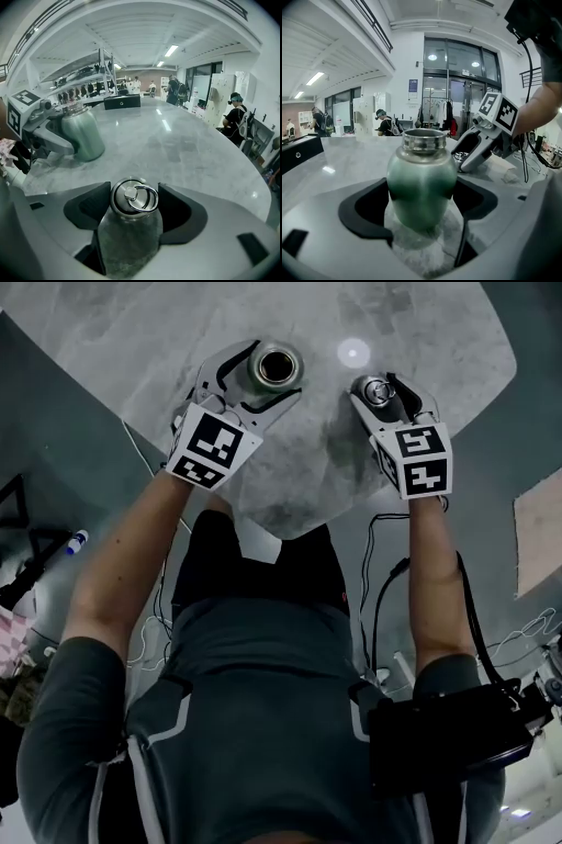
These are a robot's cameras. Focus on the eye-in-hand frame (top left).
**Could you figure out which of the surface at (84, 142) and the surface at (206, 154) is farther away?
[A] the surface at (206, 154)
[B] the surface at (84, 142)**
[A] the surface at (206, 154)

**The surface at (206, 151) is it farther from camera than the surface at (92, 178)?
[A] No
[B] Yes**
[B] Yes

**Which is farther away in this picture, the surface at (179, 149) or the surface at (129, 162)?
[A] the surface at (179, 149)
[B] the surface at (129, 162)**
[A] the surface at (179, 149)

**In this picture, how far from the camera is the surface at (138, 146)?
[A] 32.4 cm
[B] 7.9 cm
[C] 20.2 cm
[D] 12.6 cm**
[C] 20.2 cm

